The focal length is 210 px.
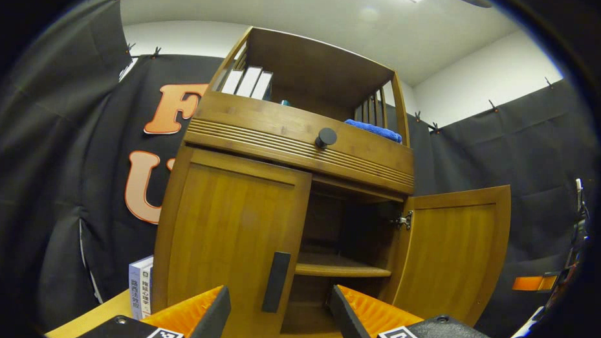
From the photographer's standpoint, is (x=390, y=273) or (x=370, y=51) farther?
(x=370, y=51)

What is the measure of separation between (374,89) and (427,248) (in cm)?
73.1

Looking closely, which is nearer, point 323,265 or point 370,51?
point 323,265

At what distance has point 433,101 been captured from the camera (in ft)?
5.830

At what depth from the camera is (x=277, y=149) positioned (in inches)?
15.82

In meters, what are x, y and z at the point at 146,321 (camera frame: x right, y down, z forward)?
(-0.079, 0.089, 0.056)

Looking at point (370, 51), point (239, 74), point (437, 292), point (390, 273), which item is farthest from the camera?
point (370, 51)

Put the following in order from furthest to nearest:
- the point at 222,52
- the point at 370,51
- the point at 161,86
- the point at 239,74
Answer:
1. the point at 370,51
2. the point at 222,52
3. the point at 161,86
4. the point at 239,74

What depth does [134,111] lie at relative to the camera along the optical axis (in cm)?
69.6

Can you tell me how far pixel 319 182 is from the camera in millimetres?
431

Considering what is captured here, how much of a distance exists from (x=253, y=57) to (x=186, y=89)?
1.132ft

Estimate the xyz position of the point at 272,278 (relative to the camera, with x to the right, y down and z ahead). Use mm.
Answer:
(-50, 231, 334)

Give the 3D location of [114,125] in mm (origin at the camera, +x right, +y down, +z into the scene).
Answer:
(-824, -252, 633)

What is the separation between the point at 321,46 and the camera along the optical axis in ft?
2.142

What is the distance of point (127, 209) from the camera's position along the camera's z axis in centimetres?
62.6

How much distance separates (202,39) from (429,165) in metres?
2.202

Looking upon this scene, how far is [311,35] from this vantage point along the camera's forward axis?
1866mm

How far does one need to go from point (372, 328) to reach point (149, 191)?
34.06 inches

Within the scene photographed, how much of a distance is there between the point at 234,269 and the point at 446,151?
1.237m

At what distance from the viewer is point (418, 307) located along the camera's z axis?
0.282 meters

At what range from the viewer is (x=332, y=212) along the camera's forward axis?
2.384 feet

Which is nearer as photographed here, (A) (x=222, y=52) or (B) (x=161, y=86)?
(B) (x=161, y=86)

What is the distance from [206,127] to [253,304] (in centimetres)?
42.0
